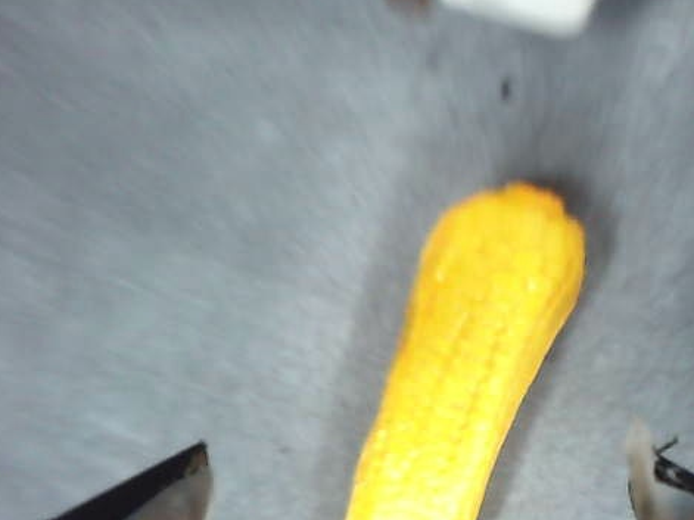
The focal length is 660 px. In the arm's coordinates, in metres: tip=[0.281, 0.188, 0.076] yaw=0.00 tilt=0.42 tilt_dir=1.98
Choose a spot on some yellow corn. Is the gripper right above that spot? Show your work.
Yellow corn: at (497, 285)
Going straight down, the gripper lands at: (445, 441)
Gap right in the image ≈ 0.012 m
Gap up in the image ≈ 0.039 m
Image right, in the arm's axes = (cos(yaw), sin(yaw)) = (cos(0.00), sin(0.00)) = (1.000, 0.000)
Image up, in the arm's axes = (-sin(yaw), cos(yaw)) = (0.000, 1.000)
Move = gap right × image right + gap up × image up = 0.012 × (1.000, 0.000) + 0.039 × (0.000, 1.000) = (0.012, 0.039) m
New position = tip + move = (0.281, 0.188) + (0.012, 0.039) = (0.293, 0.227) m
Length of the move = √(0.012² + 0.039²) = 0.041 m
Lined up (within 0.02 m)? 0.041 ≥ 0.02, so no
